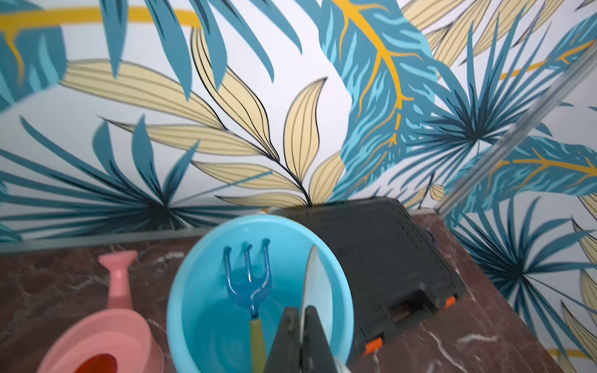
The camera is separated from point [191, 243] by 18.4 inches.
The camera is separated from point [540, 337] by 23.8 inches.
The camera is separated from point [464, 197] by 30.6 inches.
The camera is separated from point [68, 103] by 11.3 inches.
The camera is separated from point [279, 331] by 3.0 inches.
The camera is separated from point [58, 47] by 9.9 inches.
